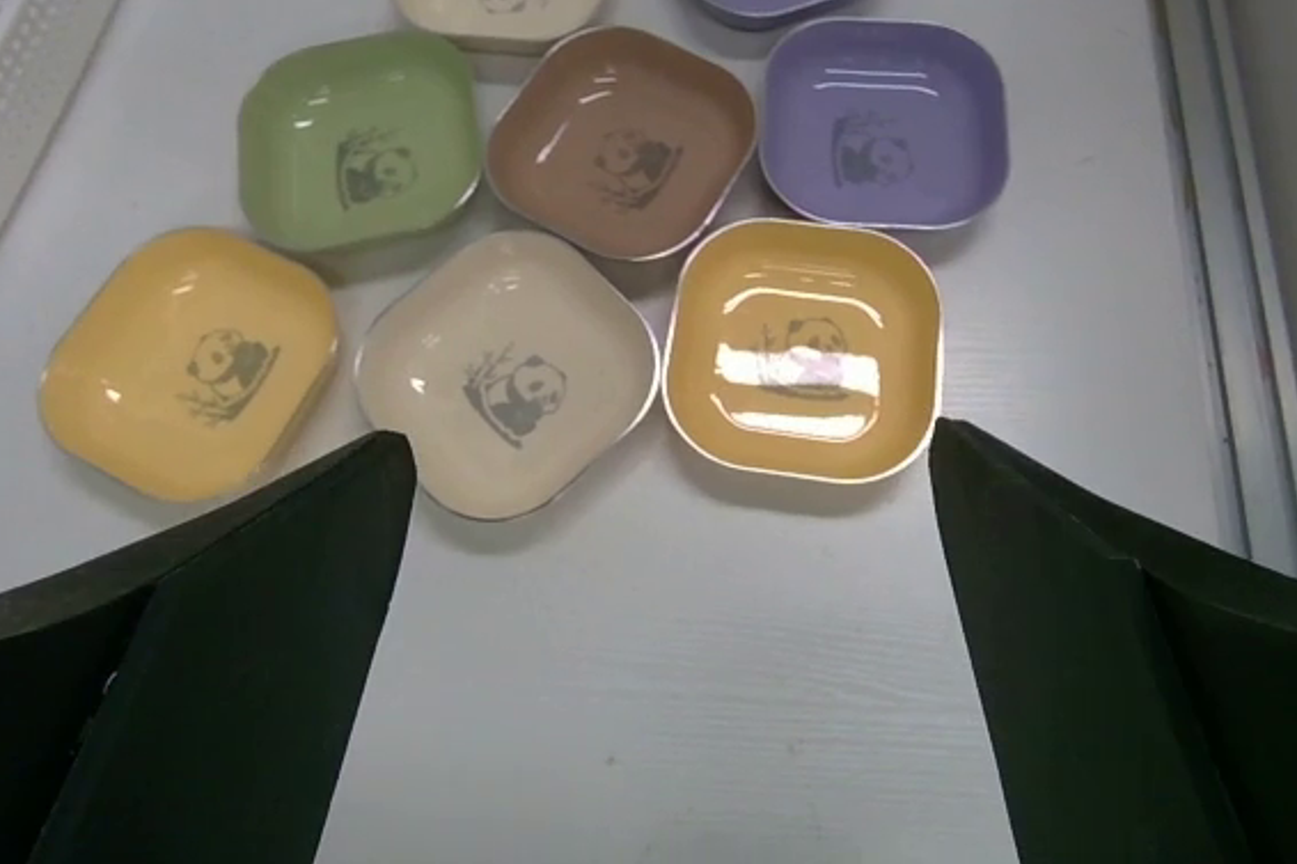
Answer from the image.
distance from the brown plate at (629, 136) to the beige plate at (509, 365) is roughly 0.162 metres
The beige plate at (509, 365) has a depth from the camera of 0.512 metres.
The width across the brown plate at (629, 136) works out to 0.138 metres.
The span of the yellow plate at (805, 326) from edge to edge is 0.143 metres.
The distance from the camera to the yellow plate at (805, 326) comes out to 0.511 metres.
